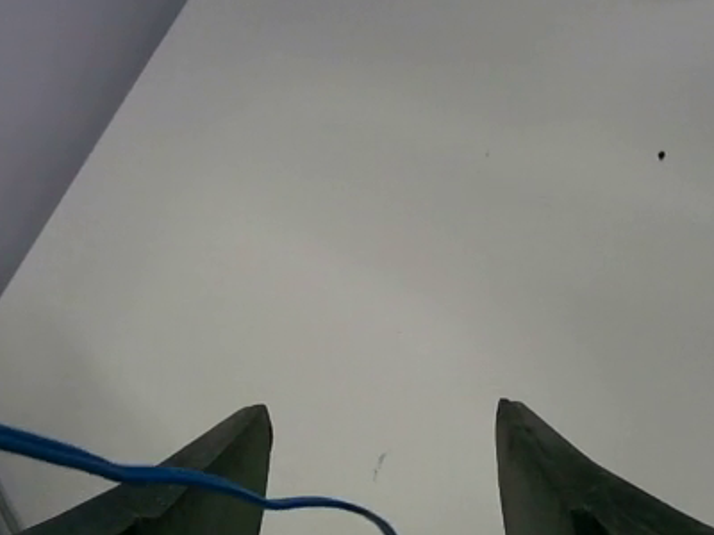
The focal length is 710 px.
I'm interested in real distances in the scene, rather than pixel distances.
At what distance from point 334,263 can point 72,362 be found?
0.773ft

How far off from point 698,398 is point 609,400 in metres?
0.03

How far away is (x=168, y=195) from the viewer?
1.725ft

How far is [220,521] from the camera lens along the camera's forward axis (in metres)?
0.11

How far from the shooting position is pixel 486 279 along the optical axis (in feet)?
1.07

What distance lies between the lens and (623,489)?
0.09 meters

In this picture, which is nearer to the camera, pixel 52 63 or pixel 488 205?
pixel 488 205

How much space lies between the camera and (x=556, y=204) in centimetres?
32.1

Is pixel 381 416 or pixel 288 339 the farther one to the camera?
pixel 288 339

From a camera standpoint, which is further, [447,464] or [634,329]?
[447,464]

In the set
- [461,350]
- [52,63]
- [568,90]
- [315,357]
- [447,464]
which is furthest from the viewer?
[52,63]

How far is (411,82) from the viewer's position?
415 mm

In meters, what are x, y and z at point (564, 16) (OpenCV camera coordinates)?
(0.107, -0.128, 0.365)

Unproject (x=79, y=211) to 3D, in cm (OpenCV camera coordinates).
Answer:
(-22.5, -4.5, 59.7)

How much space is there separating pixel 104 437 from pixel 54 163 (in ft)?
1.07

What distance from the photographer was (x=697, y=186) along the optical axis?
0.28 meters

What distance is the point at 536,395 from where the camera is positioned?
0.29 m

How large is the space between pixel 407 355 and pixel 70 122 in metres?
0.48

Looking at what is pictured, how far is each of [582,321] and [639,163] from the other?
0.07 m

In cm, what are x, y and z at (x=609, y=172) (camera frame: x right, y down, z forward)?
(11.3, -4.2, 31.1)

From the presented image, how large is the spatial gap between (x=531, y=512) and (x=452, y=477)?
0.19 meters

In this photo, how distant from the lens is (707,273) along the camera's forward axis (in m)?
0.27

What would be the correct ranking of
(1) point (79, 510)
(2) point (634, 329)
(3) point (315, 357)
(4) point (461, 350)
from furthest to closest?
(3) point (315, 357) → (4) point (461, 350) → (2) point (634, 329) → (1) point (79, 510)
